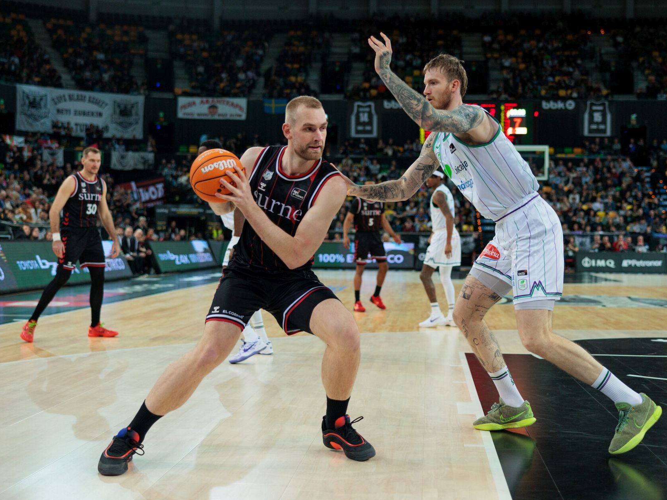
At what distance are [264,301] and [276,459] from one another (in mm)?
842

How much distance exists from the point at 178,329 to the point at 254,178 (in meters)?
5.20

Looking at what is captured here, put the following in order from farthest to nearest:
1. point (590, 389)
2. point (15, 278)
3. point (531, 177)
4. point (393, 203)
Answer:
point (393, 203) → point (15, 278) → point (590, 389) → point (531, 177)

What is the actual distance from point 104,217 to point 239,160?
4786mm

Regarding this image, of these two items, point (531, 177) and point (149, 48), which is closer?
point (531, 177)

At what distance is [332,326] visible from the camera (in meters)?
3.28

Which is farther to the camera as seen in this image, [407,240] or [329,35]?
[329,35]

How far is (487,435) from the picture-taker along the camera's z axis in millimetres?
3841

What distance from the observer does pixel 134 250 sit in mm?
17660

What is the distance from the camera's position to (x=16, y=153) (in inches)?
1006

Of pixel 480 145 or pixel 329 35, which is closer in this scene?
pixel 480 145

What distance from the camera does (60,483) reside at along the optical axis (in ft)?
9.90

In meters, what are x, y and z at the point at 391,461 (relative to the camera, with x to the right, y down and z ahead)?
(0.31, 1.13, 3.35)

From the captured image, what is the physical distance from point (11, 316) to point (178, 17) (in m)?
30.2

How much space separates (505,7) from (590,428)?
3569cm

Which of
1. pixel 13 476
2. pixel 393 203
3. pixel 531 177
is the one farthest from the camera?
pixel 393 203

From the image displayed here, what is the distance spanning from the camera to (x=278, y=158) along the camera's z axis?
3518 millimetres

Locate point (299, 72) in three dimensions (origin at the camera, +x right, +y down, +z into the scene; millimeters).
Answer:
(-1813, -9409, 33543)

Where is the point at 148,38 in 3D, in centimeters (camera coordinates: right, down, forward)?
(-1012, -1155, 3475)

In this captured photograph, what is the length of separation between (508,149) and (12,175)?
2340cm

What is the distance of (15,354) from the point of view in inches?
250

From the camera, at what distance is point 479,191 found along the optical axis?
151 inches

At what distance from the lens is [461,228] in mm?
25338
